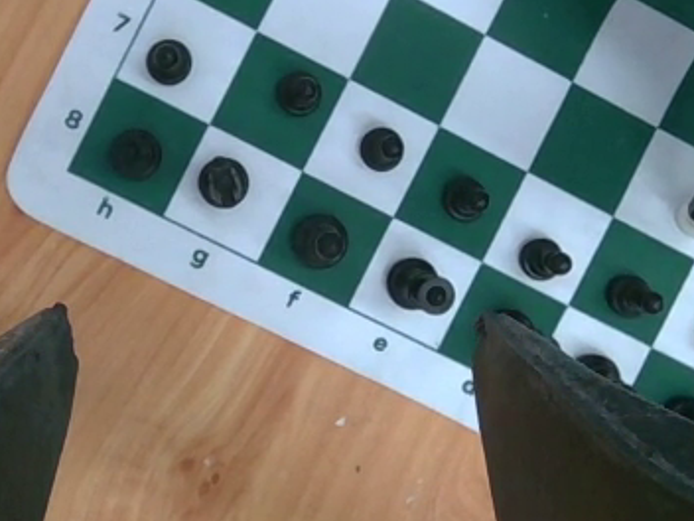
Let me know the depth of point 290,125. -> Estimated at 30.4 centimetres.
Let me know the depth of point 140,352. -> Estimated at 30.4 centimetres.
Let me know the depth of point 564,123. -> Estimated at 32.0 centimetres.
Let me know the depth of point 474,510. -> Estimated at 33.0 centimetres.
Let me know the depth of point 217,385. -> Estimated at 31.0 centimetres.
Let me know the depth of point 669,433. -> Estimated at 9.7 centimetres.
